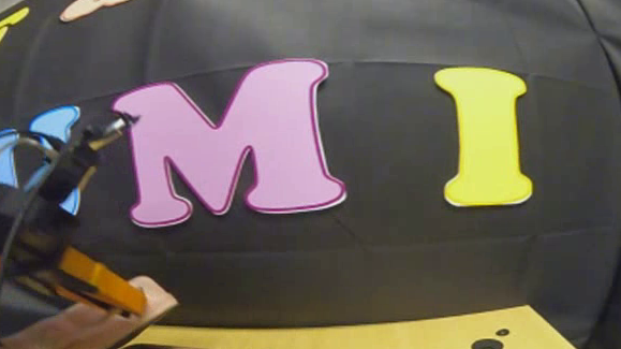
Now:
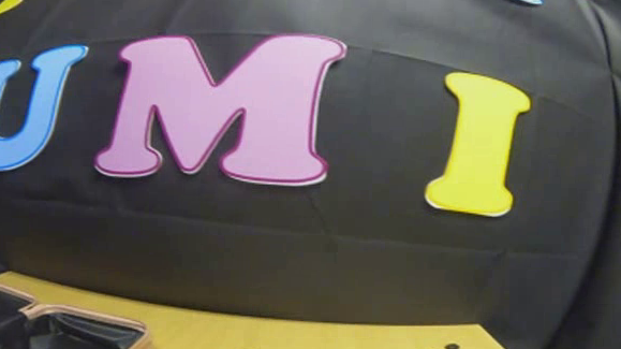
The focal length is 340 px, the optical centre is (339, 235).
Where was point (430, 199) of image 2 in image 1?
[451, 198]
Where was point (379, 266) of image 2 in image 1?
[416, 267]
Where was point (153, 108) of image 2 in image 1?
[167, 159]
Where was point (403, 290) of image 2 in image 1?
[444, 284]
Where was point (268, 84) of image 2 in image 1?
[265, 117]
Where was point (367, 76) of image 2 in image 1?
[356, 90]
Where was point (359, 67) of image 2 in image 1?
[346, 82]
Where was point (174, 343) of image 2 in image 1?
out of view
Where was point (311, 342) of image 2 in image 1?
[367, 345]
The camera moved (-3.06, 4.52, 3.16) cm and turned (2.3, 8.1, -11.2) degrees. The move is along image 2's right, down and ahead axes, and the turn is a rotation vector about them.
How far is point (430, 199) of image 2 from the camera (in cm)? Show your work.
Match in image 1: (451, 198)
Lens distortion: too large to triangulate
Depth by eye ≈ 52.1 cm
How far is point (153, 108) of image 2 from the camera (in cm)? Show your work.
Match in image 1: (167, 159)
Lens distortion: too large to triangulate
Depth by eye ≈ 43.6 cm
